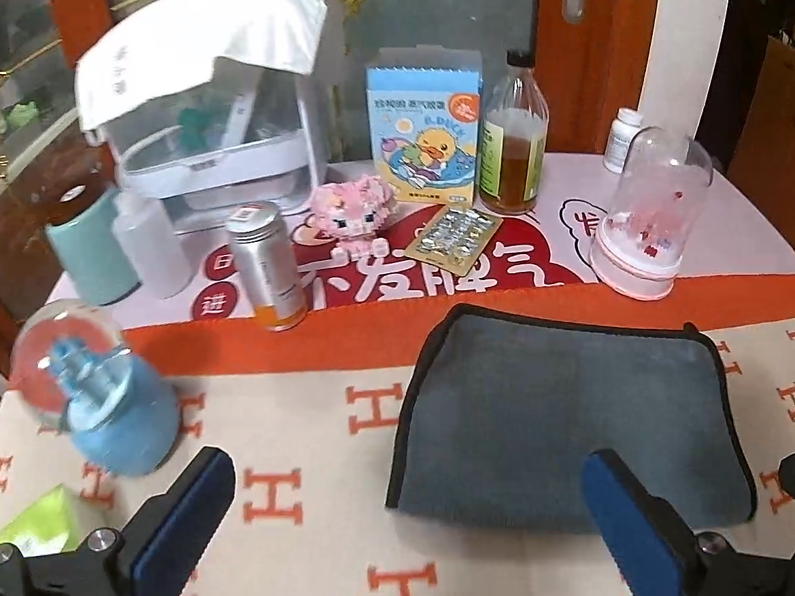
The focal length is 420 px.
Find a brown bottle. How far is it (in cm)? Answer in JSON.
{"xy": [512, 146], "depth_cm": 40.8}
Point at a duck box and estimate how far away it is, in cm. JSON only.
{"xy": [424, 139], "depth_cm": 43.4}
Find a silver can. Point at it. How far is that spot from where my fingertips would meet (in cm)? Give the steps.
Where the fingertips would meet: at (402, 443), depth: about 13.1 cm
Silver can: at (267, 268), depth: about 32.8 cm
Forward = object depth - fingertip depth = 32.8 - 13.1 = 19.7 cm
Right of the fingertips: about -11.0 cm
Down from the fingertips: about -8.8 cm
Distance = sqrt(forward^2 + right^2 + down^2) = sqrt(19.7^2 + (-11.0)^2 + (-8.8)^2) = 24.2 cm
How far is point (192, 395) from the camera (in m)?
0.339
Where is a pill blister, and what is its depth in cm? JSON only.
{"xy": [454, 234], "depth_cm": 45.0}
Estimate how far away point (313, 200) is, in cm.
39.4
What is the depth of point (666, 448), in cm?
27.4
